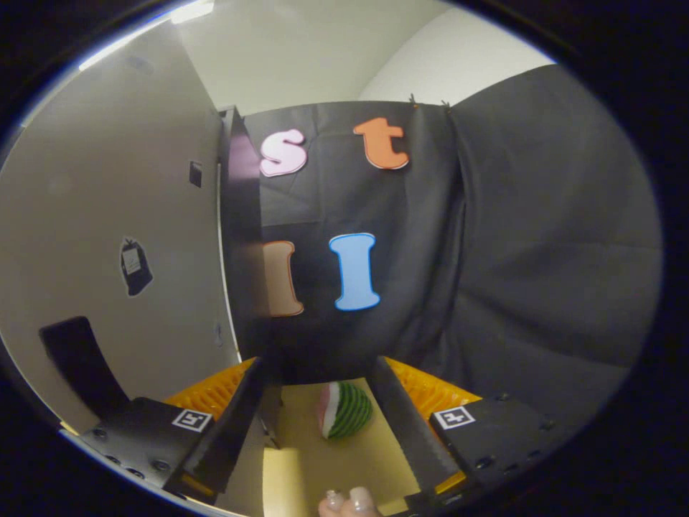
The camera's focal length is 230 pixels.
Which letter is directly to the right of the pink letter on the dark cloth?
The orange letter t is to the right of it.
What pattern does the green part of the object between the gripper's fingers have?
It has dark and lighter green stripes.
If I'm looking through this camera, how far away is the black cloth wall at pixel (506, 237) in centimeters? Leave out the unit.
64.0
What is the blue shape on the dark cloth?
A letter I
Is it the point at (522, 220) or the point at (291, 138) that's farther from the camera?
point at (291, 138)
